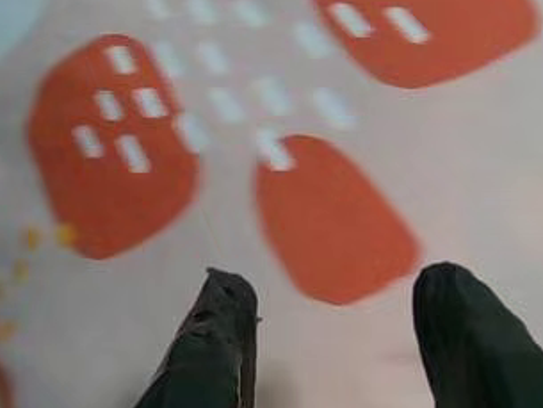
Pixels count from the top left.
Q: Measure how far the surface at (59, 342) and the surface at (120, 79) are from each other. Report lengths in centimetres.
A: Around 8.7 centimetres
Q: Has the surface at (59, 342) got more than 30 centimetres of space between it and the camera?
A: No
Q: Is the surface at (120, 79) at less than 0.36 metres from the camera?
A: Yes
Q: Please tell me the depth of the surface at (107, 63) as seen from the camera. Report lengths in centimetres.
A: Around 24.4 centimetres
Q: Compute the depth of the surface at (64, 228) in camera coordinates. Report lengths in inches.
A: Around 9.1 inches
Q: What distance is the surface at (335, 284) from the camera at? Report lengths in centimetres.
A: Around 19.0 centimetres
